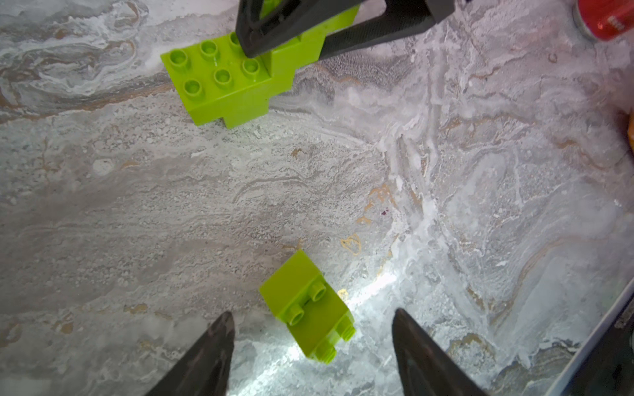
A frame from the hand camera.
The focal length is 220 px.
Prompt: Quick one: fingertip distance to the single small square lego brick?
A: 0.160 m
B: 0.093 m
C: 0.054 m
D: 0.031 m
Response: D

